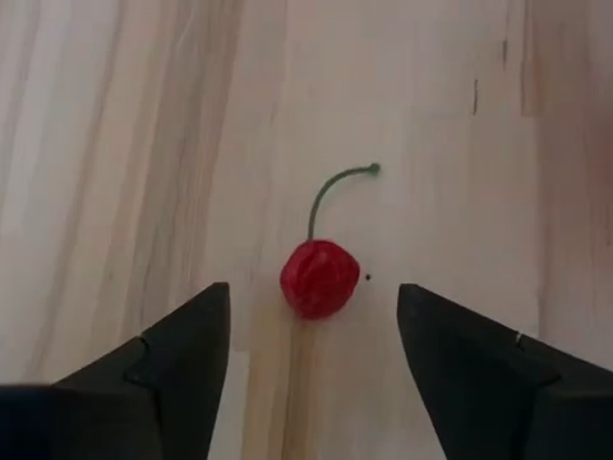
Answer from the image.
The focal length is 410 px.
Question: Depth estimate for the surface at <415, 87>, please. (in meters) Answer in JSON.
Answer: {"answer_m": 0.160}

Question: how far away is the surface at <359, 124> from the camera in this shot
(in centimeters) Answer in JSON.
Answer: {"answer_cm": 15.7}

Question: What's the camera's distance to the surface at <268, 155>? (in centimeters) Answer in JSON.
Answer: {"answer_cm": 15.5}

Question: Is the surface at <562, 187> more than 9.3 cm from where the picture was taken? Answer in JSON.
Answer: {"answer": true}

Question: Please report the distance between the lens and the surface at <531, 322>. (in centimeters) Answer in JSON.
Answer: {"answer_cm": 14.1}

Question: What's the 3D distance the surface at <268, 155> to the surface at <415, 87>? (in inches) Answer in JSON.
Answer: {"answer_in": 2.4}

